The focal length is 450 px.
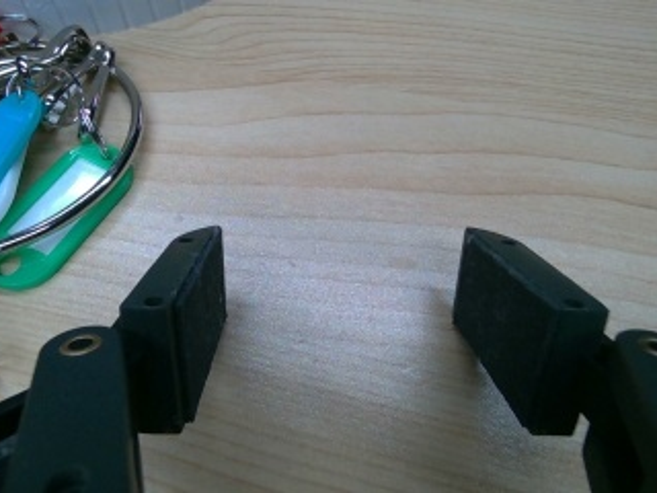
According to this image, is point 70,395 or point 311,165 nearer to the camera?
point 70,395

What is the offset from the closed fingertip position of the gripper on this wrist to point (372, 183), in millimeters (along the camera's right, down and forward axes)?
(10, -24, 15)

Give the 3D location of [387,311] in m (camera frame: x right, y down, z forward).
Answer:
(0.014, 0.016, 0.110)

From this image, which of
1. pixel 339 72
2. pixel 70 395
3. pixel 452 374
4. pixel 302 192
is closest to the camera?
pixel 70 395

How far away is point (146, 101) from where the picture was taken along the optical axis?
0.456 feet

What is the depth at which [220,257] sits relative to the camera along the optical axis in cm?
9.3

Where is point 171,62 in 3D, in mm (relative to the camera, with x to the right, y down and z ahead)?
(-53, -62, 148)

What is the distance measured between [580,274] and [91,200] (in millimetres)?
127

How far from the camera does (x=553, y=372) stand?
0.069m

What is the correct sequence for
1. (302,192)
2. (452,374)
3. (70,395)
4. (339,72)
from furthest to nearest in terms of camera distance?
(339,72)
(302,192)
(452,374)
(70,395)

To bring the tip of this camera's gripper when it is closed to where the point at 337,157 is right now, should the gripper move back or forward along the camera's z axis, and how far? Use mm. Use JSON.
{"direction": "forward", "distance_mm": 19}

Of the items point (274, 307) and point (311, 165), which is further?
point (311, 165)

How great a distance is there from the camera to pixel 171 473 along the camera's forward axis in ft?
0.295

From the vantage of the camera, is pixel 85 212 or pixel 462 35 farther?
pixel 462 35

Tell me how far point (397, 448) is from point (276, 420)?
2.6 centimetres

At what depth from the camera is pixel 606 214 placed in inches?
4.99

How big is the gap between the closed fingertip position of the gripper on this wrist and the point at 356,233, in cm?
1.3

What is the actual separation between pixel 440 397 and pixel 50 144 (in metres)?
0.128

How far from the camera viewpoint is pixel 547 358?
0.226 ft

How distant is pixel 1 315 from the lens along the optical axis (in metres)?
0.103

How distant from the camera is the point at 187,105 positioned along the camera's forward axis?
13.9 cm

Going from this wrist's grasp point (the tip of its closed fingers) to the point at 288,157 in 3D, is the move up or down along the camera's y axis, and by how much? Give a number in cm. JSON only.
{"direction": "up", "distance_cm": 3.3}

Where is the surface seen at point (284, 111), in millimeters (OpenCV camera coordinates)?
(-14, -42, 139)

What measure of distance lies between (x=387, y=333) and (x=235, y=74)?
3.86 inches

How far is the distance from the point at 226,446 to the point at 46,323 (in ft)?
0.173

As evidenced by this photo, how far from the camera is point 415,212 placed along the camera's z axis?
0.124m

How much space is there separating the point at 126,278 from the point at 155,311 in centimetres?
5.2
